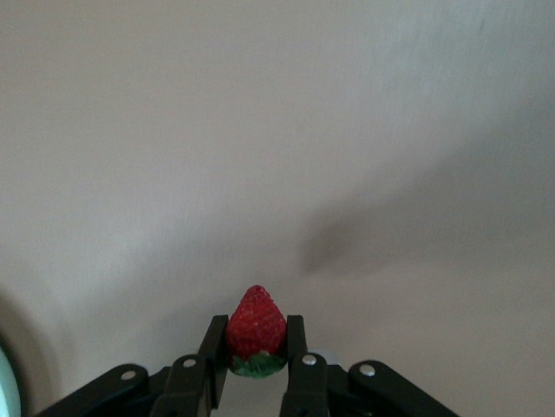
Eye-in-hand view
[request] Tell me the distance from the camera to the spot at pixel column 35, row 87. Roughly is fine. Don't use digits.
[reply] twenty-three centimetres
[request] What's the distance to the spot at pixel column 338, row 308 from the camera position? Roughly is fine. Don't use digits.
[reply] twenty-two centimetres
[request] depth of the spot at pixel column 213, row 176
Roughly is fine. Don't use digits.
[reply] twenty-two centimetres
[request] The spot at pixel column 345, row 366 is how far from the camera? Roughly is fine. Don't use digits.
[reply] twenty-three centimetres
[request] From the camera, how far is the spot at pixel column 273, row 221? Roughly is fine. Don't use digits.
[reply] twenty-two centimetres
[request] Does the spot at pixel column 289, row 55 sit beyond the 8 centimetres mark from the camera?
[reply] yes
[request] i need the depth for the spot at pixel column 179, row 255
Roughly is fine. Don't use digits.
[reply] twenty-three centimetres
